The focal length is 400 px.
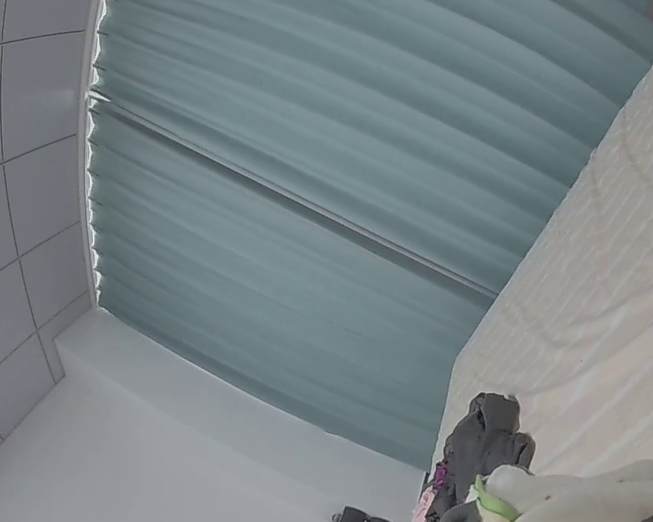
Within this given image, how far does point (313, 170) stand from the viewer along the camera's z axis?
6.200 feet

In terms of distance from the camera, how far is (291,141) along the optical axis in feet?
6.142

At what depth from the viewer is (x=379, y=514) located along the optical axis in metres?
2.347

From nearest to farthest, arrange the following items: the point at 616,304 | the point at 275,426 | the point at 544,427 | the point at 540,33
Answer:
the point at 616,304 < the point at 544,427 < the point at 540,33 < the point at 275,426

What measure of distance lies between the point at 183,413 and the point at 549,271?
2510 mm

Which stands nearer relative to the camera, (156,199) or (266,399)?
(156,199)

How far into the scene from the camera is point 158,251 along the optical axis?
8.494 ft

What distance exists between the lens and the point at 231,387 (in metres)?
2.907

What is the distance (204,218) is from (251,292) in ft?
1.578

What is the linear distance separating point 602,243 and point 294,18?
4.959 ft

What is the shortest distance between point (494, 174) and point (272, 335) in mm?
1616

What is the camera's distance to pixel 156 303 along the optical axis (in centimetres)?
285.0

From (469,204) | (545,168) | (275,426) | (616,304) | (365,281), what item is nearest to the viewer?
(616,304)

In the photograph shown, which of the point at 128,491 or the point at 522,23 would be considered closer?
the point at 522,23

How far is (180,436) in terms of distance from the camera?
8.793 ft

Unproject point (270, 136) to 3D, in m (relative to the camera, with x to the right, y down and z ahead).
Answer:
(-0.272, -0.565, 1.908)

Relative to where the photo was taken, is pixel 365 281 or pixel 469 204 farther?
pixel 365 281

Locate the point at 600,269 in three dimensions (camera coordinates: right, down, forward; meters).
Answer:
(0.526, 0.008, 0.666)

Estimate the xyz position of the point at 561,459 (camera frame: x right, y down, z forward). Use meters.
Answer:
(0.342, 0.309, 0.499)

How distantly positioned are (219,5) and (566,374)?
6.522 ft

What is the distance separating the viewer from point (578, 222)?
3.057ft

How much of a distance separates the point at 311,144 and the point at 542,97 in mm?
1000

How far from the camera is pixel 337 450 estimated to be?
2.656 m
